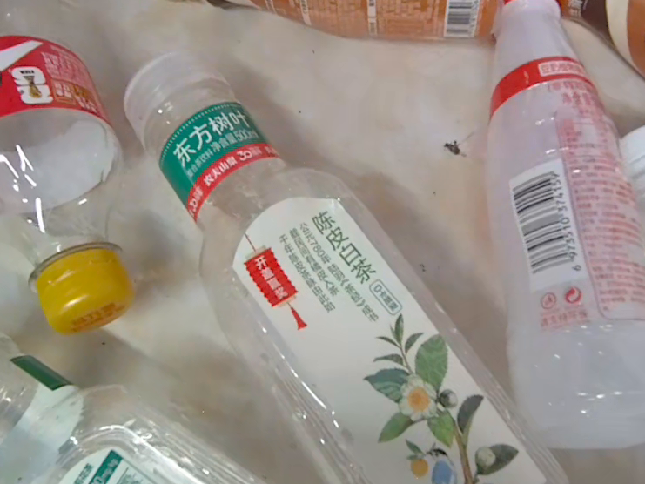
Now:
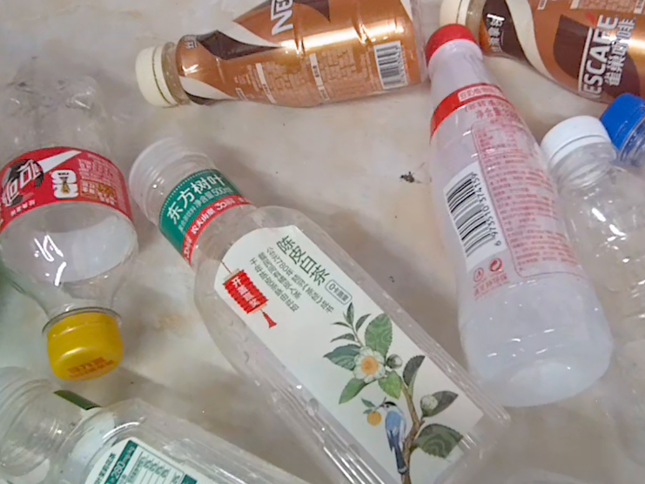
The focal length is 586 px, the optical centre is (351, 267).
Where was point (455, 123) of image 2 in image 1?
[533, 102]
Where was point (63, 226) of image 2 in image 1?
[32, 140]
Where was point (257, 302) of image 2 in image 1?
[284, 293]
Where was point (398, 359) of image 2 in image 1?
[452, 397]
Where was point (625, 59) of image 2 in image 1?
out of view
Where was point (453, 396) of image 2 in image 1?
[512, 452]
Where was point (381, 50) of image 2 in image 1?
out of view
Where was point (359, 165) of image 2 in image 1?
[397, 121]
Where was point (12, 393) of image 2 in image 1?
out of view
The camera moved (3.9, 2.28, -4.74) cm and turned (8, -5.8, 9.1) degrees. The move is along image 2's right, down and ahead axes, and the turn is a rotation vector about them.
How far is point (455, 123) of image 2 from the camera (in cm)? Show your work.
Match in image 1: (533, 102)
Lens distortion: small, but non-square pixels can throw off triangulation
Depth ≈ 28.5 cm
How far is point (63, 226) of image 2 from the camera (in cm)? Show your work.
Match in image 1: (32, 140)
Lens distortion: small, but non-square pixels can throw off triangulation
Depth ≈ 26.3 cm
